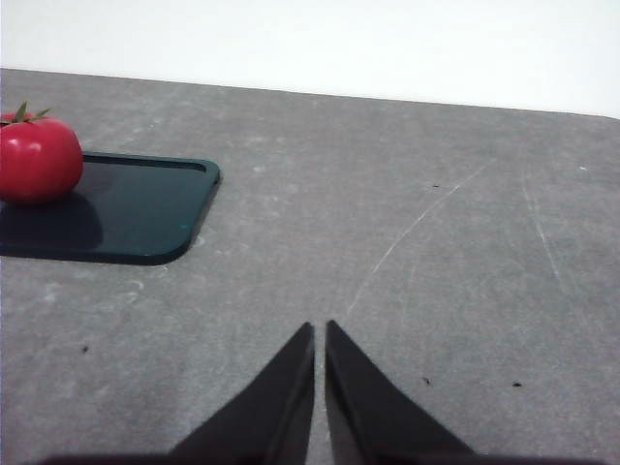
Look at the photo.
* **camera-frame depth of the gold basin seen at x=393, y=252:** Gold basin not visible.
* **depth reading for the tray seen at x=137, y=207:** 0.370 m.
